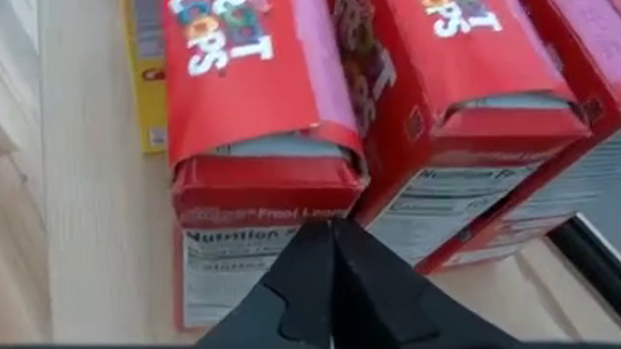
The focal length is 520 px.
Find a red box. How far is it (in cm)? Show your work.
Pixel: (264, 150)
Edge pixels: (169, 129), (352, 115)
Apparent size = sqrt((352 - 169)**2 + (129 - 115)**2) = 184 px
Real size ~ 3.8 cm
Depth = focal length * real size / apparent size = 520 * 3.8 / 184 = 10.7 cm
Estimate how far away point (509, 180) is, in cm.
13.6
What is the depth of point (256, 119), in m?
0.101
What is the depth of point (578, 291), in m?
0.394
